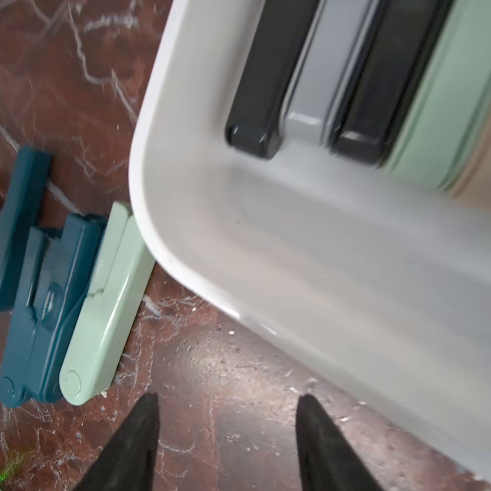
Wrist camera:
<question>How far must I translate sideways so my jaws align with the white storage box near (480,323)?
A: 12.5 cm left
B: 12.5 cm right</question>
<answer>B</answer>
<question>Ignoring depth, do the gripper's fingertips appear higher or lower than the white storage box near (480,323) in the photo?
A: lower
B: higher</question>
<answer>A</answer>
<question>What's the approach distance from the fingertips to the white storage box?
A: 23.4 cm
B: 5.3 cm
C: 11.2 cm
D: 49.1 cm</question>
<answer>B</answer>
